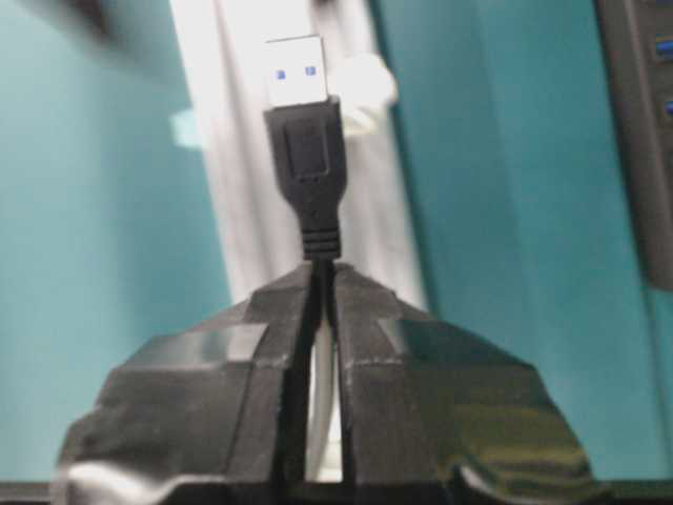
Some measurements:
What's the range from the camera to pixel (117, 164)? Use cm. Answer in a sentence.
The distance from the camera to pixel (117, 164) is 24.0 centimeters.
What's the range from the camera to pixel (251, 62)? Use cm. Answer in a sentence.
The distance from the camera to pixel (251, 62) is 22.1 centimeters.
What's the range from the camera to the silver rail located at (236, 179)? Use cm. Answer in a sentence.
The distance from the camera to the silver rail located at (236, 179) is 21.8 centimeters.
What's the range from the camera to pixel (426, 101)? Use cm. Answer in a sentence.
The distance from the camera to pixel (426, 101) is 24.5 centimeters.
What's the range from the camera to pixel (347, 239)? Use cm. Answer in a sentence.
The distance from the camera to pixel (347, 239) is 22.0 centimeters.
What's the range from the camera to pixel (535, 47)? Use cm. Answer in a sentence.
The distance from the camera to pixel (535, 47) is 24.7 centimeters.
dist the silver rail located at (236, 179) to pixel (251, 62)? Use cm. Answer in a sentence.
Going straight from the silver rail located at (236, 179) to pixel (251, 62) covers 3.8 centimeters.
